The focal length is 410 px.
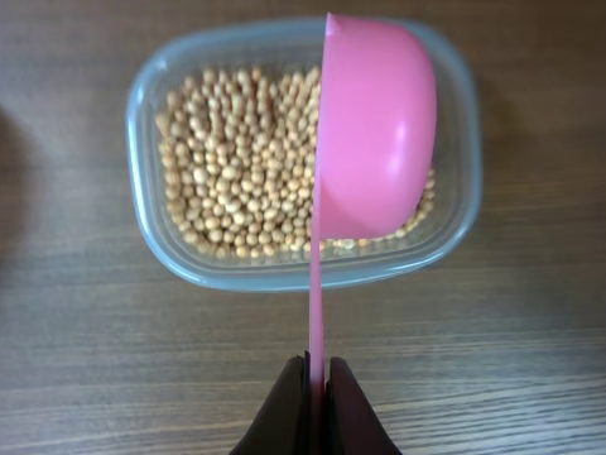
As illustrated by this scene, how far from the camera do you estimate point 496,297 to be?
0.27 metres

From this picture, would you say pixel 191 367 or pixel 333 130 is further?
pixel 191 367

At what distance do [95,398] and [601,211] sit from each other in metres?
0.36

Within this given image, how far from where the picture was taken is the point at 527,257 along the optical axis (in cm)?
26.9

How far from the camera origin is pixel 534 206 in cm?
26.7

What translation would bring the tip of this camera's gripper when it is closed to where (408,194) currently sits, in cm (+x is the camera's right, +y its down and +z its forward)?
(2.6, -4.4, 1.8)

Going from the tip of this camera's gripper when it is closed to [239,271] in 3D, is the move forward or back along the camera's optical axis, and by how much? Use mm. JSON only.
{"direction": "forward", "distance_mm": 99}

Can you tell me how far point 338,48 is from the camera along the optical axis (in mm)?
104

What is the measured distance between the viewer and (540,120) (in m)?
0.26

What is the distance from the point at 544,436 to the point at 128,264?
1.000ft

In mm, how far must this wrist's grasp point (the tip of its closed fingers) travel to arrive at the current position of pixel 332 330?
176

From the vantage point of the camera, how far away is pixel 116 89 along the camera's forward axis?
252 mm

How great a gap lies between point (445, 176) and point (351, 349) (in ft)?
0.42

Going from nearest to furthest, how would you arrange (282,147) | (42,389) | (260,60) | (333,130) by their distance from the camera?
(333,130) → (260,60) → (282,147) → (42,389)

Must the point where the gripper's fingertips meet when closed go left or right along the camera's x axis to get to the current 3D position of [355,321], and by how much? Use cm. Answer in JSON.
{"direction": "right", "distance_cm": 3.1}

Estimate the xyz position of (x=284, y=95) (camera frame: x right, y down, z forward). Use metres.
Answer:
(-0.009, -0.069, 0.214)

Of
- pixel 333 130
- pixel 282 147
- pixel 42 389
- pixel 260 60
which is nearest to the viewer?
pixel 333 130

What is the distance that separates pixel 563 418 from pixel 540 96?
0.22 meters

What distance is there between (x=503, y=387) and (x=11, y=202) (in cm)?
33.9

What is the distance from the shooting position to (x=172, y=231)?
0.636ft

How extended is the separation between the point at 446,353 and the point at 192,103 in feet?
0.72

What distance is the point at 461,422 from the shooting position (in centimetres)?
27.5

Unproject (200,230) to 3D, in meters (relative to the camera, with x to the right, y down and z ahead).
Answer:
(-0.052, 0.002, 0.212)

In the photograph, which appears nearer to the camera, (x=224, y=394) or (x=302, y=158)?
(x=302, y=158)

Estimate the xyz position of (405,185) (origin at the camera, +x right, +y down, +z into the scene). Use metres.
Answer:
(0.028, -0.012, 0.111)

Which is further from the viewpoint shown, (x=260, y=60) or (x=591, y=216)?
(x=591, y=216)

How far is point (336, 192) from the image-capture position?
11.1 centimetres
